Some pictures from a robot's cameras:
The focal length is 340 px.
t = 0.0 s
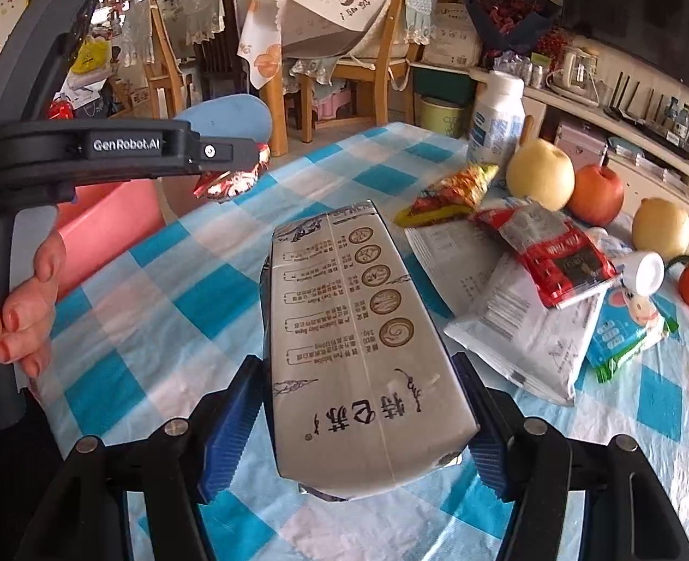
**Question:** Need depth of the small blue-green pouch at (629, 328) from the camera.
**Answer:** 7.2 inches

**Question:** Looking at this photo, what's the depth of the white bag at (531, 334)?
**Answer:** 7.2 inches

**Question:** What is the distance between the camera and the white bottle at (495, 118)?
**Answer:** 12.0 inches

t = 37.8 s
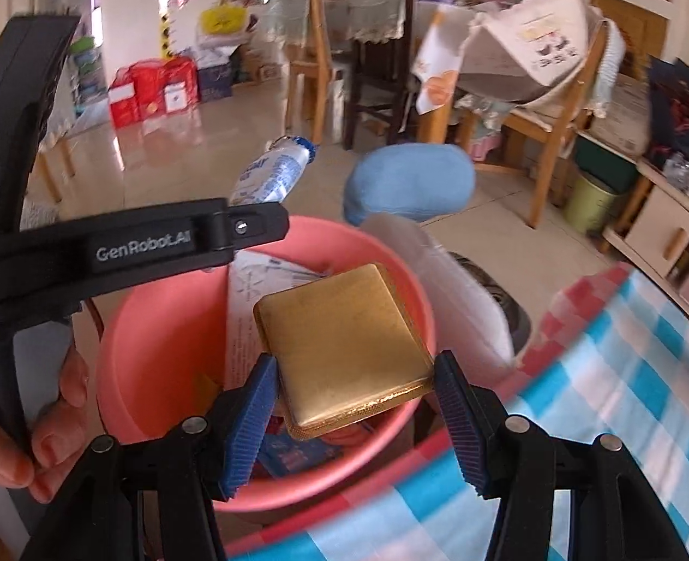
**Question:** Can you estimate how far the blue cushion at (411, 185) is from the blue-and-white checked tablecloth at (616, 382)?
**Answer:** 15.6 inches

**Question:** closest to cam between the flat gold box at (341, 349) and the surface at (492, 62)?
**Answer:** The flat gold box at (341, 349)

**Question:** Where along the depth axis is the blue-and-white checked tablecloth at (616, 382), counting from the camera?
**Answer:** 8.8 inches

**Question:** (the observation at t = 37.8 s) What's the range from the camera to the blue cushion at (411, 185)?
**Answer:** 19.7 inches

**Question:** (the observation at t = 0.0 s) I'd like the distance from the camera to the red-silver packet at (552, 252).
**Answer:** 7.4 inches

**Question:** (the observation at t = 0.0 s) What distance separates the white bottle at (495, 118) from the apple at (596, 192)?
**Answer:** 5.7 inches

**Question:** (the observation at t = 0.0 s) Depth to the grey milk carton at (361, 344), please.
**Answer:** 3.9 inches

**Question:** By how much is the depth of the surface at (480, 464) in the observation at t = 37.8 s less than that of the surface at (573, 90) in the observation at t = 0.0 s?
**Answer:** 34.4 inches

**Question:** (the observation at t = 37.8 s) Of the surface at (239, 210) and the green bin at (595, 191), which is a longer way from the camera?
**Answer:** The green bin at (595, 191)

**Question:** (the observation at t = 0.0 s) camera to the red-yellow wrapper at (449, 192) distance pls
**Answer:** 10.5 inches

